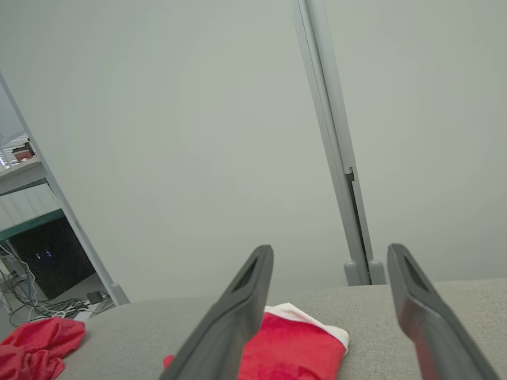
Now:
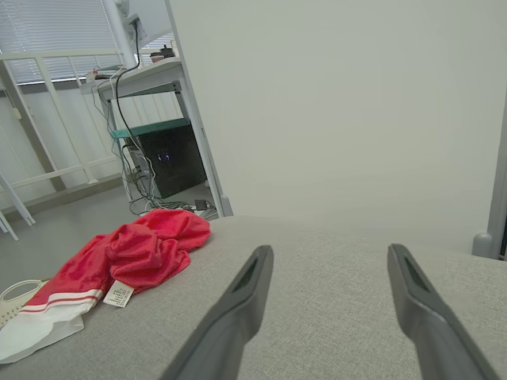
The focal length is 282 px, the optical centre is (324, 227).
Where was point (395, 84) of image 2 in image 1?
[247, 159]
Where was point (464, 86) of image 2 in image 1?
[297, 154]
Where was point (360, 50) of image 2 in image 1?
[211, 136]
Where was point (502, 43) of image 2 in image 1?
[312, 121]
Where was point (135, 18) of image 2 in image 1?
out of view
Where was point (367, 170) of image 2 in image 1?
[245, 230]
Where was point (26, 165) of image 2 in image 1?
out of view
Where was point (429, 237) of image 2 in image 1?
[312, 275]
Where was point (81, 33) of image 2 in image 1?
out of view
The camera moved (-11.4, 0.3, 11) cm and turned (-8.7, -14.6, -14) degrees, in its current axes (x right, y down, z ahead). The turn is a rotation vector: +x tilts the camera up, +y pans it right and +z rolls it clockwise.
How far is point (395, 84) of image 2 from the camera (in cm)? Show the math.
Match in image 1: (247, 159)
Lens distortion: small
With the camera's turn undone = (247, 159) rotated by (8.7, 14.6, 14) degrees = (342, 106)
Disparity in x = 342 - 395 = -53 px
Pixels from centre = 342 - 324 = 18 px
Depth = (focal length · move right - pixels from centre · move ahead) / disparity = (282 · (-11.4) - 18 · 11) / (-53) = (-3214.8 - 198) / (-53) = -3412.8 / (-53) = 64.4 cm
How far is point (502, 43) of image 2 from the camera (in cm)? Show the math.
Match in image 1: (312, 121)
Lens distortion: too large to triangulate
Estimated depth ≈ 49.8 cm
